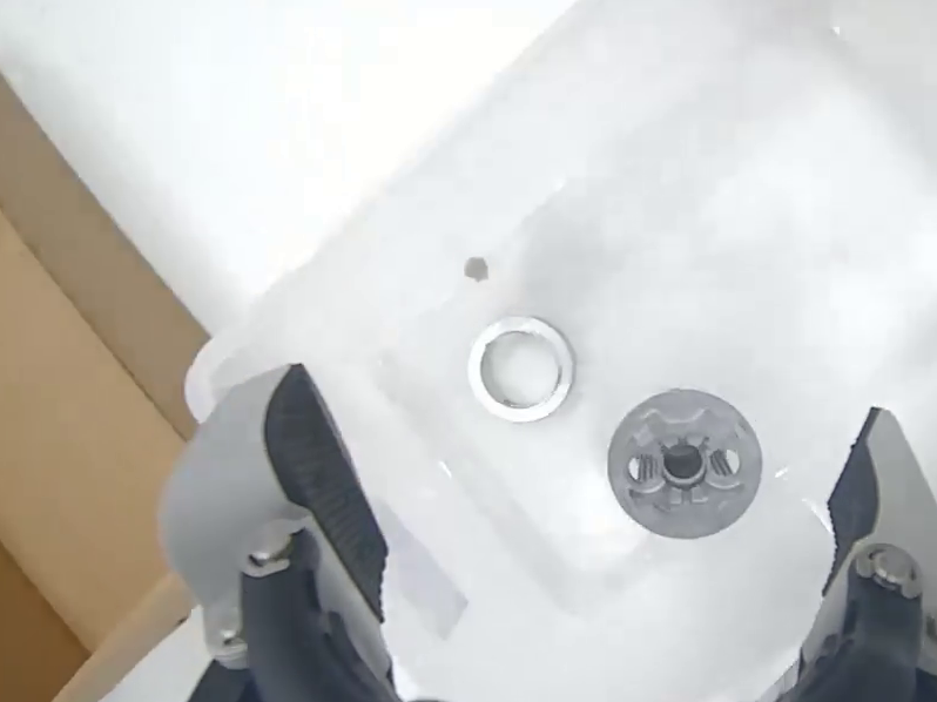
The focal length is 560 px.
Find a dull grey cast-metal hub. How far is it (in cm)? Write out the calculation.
Pixel: (685, 454)
Edge pixels: (631, 411), (738, 518)
Apparent size = √((738 - 631)² + (518 - 411)²) = 151 px
True size ≈ 5.5 cm
Distance from the camera = focal length × true size / apparent size = 560 × 5.5 / 151 = 20.4 cm
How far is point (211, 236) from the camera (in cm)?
28.2
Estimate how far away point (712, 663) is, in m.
0.280
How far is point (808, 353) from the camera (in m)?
0.251
